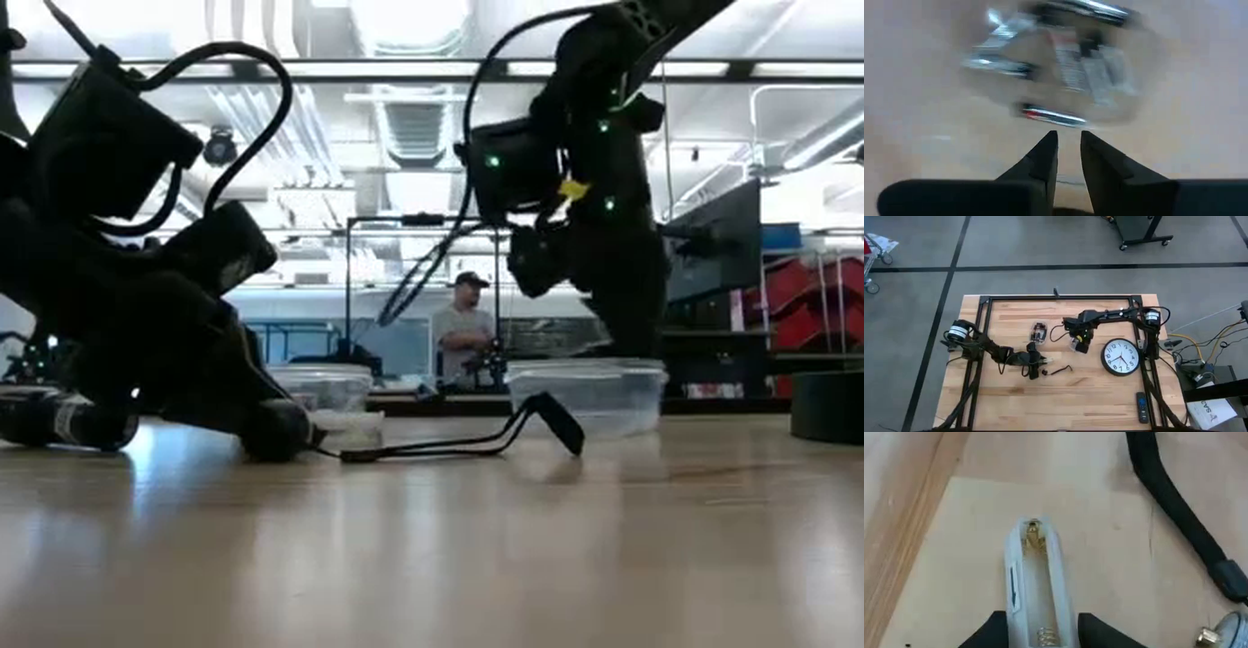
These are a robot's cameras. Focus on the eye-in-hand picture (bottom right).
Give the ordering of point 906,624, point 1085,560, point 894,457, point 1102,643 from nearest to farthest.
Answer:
point 1102,643, point 906,624, point 1085,560, point 894,457

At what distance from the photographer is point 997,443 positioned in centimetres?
17.8

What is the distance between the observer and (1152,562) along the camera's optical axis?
0.138 metres

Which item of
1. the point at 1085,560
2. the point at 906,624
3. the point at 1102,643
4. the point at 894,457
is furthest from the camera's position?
the point at 894,457

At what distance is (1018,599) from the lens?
4.05 inches

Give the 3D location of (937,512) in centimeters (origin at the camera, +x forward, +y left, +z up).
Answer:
(13.9, 5.1, 1.2)

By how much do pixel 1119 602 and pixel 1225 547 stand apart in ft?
0.190

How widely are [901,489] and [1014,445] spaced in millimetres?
64

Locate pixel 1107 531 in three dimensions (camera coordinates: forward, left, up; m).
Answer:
(0.146, -0.022, 0.003)

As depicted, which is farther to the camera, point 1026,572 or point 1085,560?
point 1085,560

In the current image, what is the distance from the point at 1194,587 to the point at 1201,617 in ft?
0.042

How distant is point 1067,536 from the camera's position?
5.54 inches

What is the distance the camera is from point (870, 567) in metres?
0.117

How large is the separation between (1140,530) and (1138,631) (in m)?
0.049

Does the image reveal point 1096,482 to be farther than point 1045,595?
Yes

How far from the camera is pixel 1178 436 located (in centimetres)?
20.3

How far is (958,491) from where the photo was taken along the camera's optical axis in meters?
0.150

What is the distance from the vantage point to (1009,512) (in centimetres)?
14.6

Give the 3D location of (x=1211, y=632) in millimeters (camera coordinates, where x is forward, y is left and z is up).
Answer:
(106, -48, -29)

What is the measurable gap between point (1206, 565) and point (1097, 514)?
0.159 feet

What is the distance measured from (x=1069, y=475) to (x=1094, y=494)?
0.017m

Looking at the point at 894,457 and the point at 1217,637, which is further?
the point at 894,457

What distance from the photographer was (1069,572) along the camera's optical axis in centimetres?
12.9
